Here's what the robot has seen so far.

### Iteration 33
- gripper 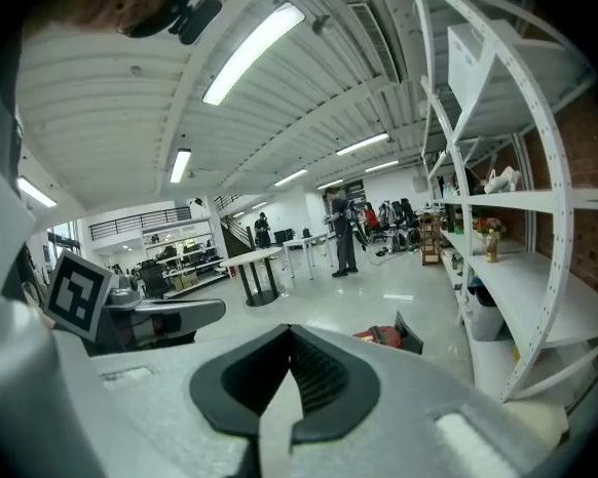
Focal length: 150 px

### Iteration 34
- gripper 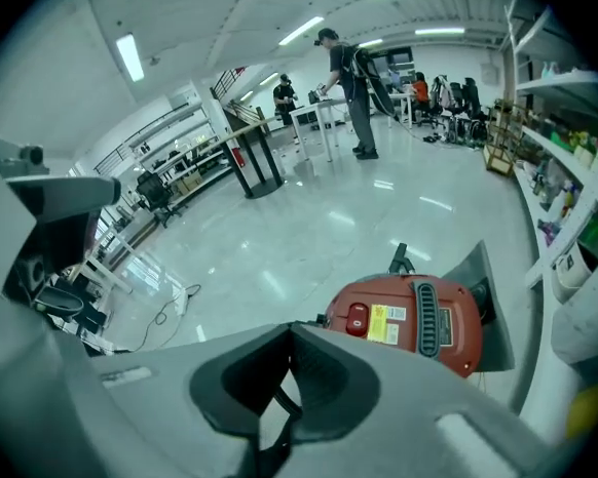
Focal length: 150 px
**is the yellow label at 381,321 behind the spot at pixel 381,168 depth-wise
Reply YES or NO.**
NO

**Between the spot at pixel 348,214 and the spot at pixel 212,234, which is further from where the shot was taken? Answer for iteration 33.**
the spot at pixel 212,234

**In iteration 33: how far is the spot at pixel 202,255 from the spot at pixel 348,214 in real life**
13.2 ft

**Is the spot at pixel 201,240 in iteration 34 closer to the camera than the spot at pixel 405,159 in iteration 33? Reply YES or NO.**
YES

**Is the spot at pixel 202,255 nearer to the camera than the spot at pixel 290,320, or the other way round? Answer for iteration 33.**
the spot at pixel 290,320

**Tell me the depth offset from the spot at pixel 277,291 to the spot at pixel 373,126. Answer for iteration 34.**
8.1 ft

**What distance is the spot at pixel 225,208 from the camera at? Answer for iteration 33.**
16.4 ft

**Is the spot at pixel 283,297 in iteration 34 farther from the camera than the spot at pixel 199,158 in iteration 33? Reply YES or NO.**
NO

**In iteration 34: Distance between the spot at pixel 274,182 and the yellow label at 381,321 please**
6.7 ft

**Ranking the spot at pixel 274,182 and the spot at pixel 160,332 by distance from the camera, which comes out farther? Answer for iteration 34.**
the spot at pixel 274,182

